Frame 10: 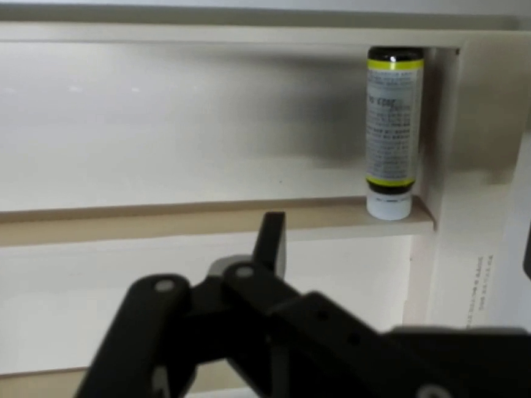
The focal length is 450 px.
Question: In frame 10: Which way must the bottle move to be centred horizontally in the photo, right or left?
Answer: left

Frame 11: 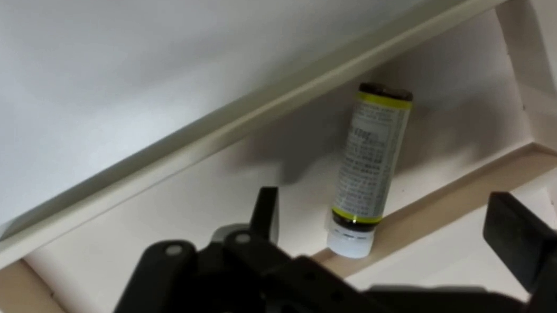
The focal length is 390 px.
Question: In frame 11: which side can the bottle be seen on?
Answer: right

